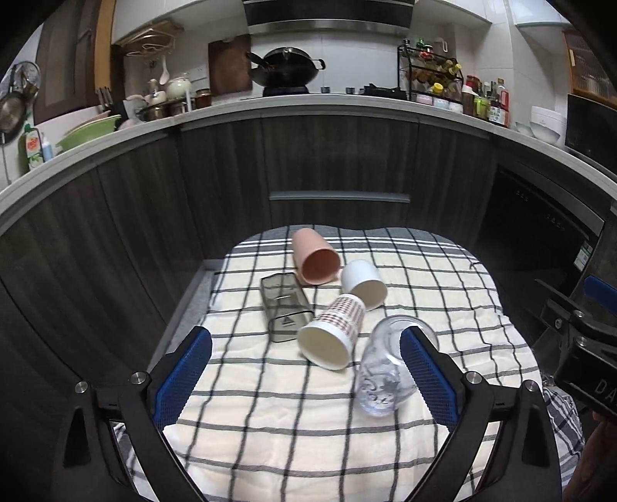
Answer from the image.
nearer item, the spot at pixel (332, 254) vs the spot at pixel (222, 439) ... The spot at pixel (222, 439).
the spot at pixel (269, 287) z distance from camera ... 34.9 cm.
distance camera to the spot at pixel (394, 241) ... 53.4 cm.
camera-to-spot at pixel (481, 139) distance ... 69.5 cm.
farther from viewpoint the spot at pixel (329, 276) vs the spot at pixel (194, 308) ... The spot at pixel (194, 308).
